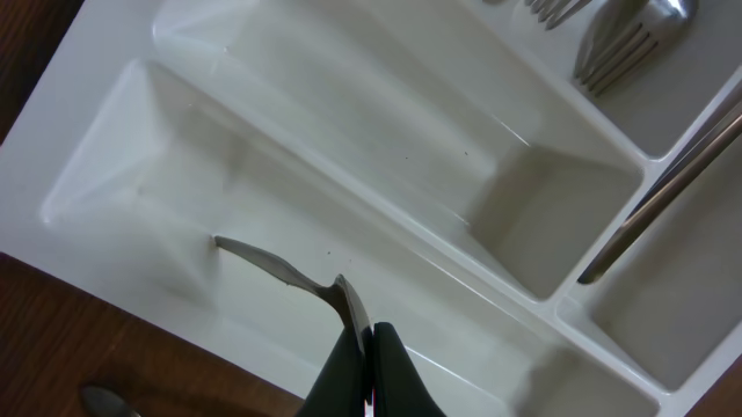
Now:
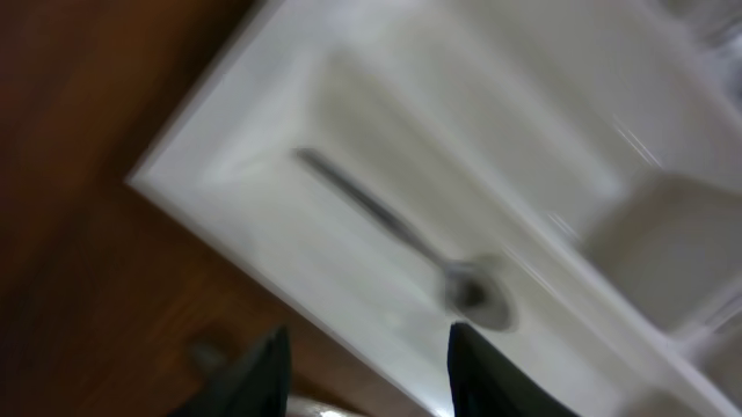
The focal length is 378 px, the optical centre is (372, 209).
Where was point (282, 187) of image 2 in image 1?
[156, 210]
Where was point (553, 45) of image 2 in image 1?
[408, 39]
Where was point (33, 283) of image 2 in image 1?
out of view
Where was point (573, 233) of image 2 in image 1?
[460, 219]
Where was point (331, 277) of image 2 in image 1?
[227, 295]
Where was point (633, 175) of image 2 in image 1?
[505, 154]
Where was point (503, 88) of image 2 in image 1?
[368, 85]
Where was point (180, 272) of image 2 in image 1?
[59, 316]
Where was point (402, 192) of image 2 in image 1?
[286, 199]
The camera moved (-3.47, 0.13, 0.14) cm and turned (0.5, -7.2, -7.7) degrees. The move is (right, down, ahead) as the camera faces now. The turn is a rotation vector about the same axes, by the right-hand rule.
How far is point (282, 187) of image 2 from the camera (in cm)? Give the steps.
Same point in image 1: (156, 210)
Lens distortion: small
With the camera's turn undone = (156, 210) rotated by (-0.5, 7.2, 7.7) degrees = (216, 189)
Disparity in x = 216 - 282 = -66 px
Pixels from centre = 216 - 372 = -156 px
Depth = (focal length · move right - pixels from centre · move ahead) / disparity = (378 · (-3.47) - (-156) · 0.14) / (-66) = (-1311.66 - (-21.84)) / (-66) = -1289.82 / (-66) = 19.5 cm
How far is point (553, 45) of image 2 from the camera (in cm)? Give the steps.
Same point in image 1: (408, 39)
Lens distortion: small
With the camera's turn undone = (408, 39) rotated by (-0.5, 7.2, 7.7) degrees = (479, 49)
Disparity in x = 479 - 553 = -74 px
Pixels from centre = 479 - 372 = 107 px
Depth = (focal length · move right - pixels from centre · move ahead) / disparity = (378 · (-3.47) - 107 · 0.14) / (-74) = (-1311.66 - 14.98) / (-74) = -1326.64 / (-74) = 17.9 cm
